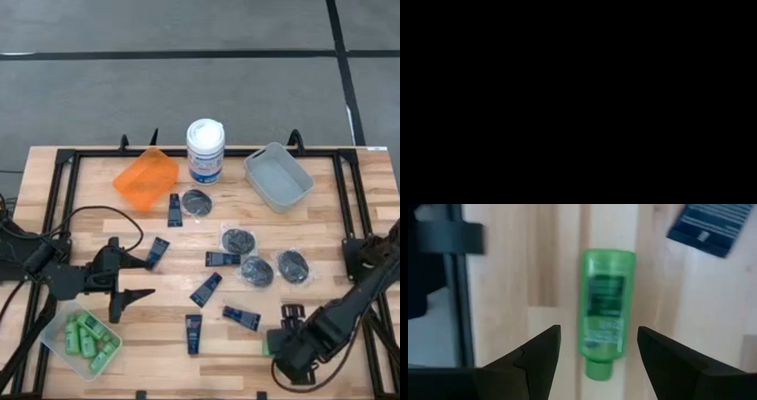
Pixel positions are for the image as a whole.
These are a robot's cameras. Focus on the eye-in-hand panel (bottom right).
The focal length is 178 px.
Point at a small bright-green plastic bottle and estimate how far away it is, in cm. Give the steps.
Location: (605, 321)
Edges: (579, 313), (629, 316)
Apparent size = √((629 − 579)² + (316 − 313)²) = 50 px
Physical size ≈ 3.5 cm
Depth = focal length × physical size ÷ apparent size = 178 × 3.5 ÷ 50 = 12.5 cm
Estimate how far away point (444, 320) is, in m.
0.168
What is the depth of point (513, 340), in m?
0.164
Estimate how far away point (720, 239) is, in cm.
12.2
